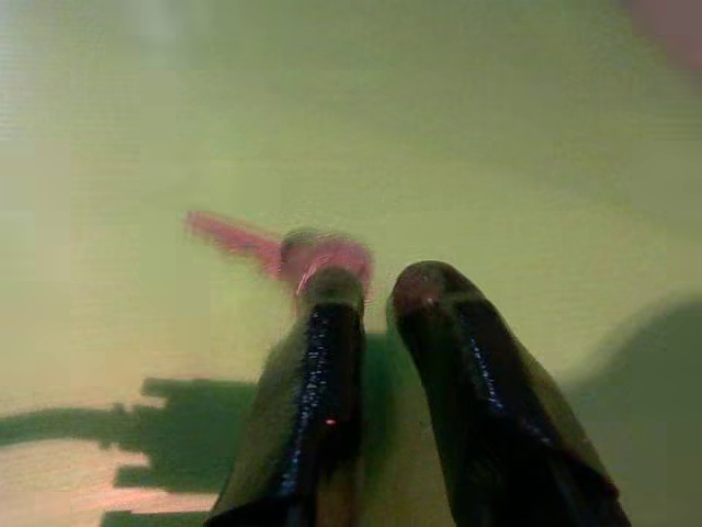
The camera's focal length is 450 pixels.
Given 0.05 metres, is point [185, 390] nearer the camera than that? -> No.
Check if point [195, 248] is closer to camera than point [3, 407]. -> No.
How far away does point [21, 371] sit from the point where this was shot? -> About 0.096 metres.
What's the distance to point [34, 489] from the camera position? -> About 0.087 metres.
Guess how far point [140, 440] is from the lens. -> About 0.095 metres.
